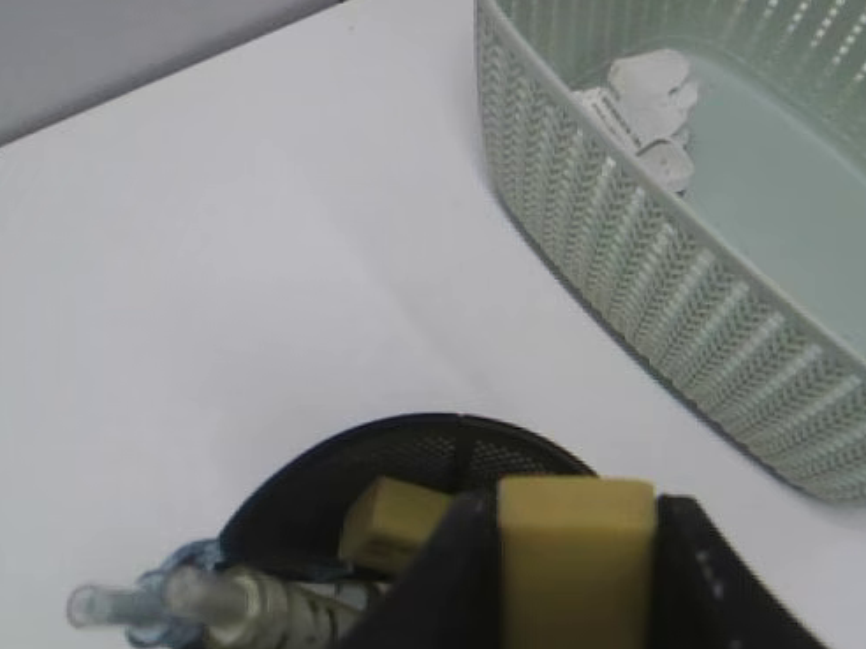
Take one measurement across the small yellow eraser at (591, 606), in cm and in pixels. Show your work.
Actual size ≈ 1.8 cm
Edge pixels: (503, 605), (647, 608)
Apparent size = sqrt((647 - 503)^2 + (608 - 605)^2) = 144 px
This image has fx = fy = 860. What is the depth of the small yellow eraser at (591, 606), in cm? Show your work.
Distance = focal length * actual size / apparent size = 860 * 1.8 / 144 = 10.8 cm
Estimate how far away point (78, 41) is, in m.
0.263
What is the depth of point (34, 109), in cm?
27.3
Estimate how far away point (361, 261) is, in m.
0.280
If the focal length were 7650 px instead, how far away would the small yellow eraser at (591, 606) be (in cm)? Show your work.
Distance = focal length * actual size / apparent size = 7650 * 1.8 / 144 = 95.6 cm
